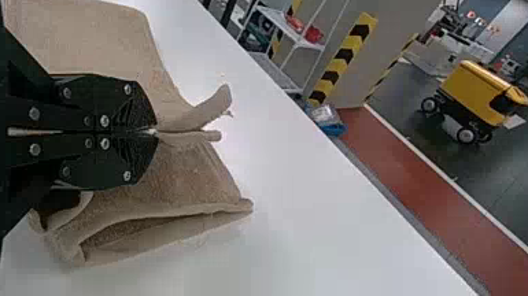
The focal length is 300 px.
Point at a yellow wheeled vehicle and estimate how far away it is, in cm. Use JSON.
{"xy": [476, 93], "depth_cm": 323.2}
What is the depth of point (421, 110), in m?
3.77
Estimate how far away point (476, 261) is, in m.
1.80
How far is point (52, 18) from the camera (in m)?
0.39
